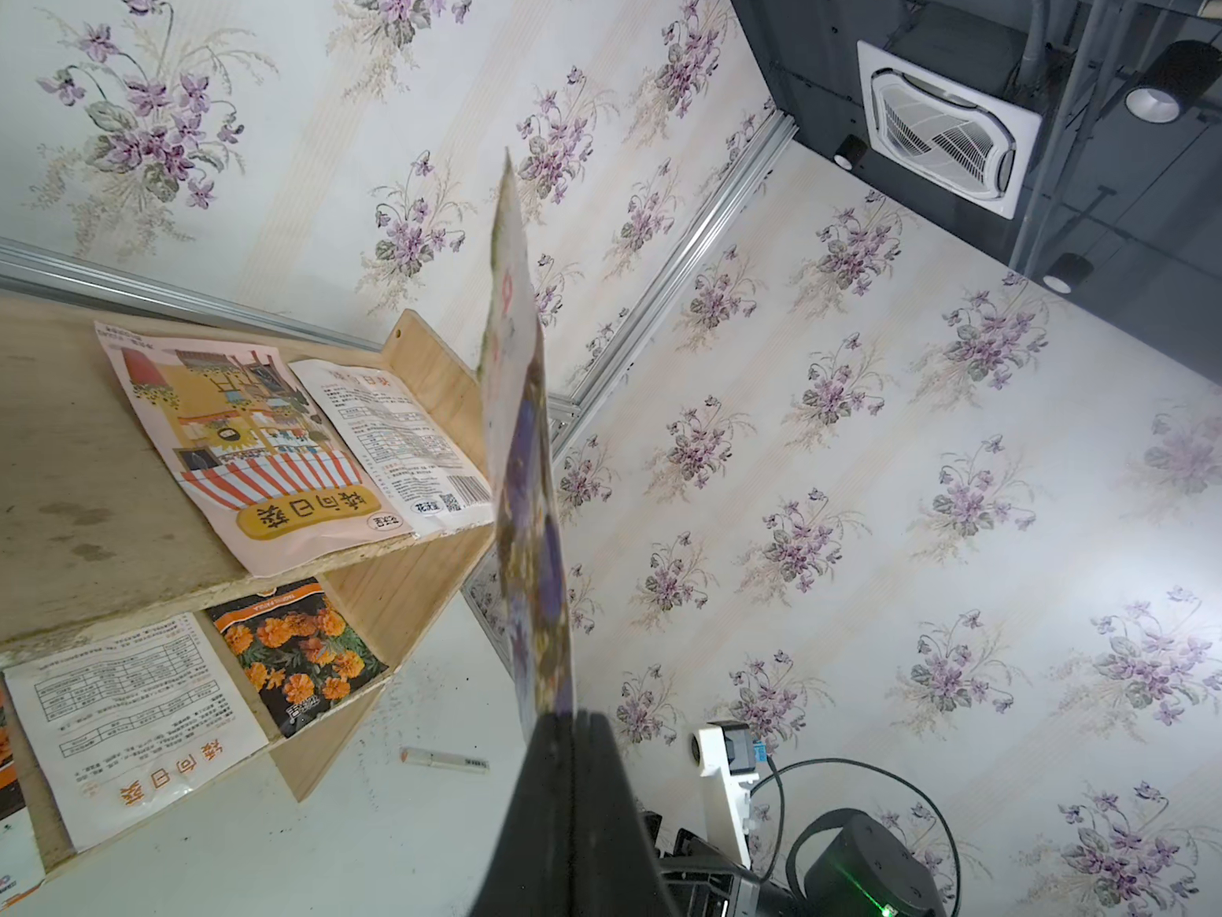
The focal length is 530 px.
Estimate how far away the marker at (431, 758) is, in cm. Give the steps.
True size ~ 12.8 cm
Edge pixels: (400, 753), (488, 768)
Size in the image = sqrt((488 - 400)**2 + (768 - 753)**2) = 89 px
Distance = focal length * true size / size in the image = 530 * 12.8 / 89 = 76.2 cm
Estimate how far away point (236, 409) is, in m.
0.33
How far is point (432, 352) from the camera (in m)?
0.49
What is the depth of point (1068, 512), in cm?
65.1
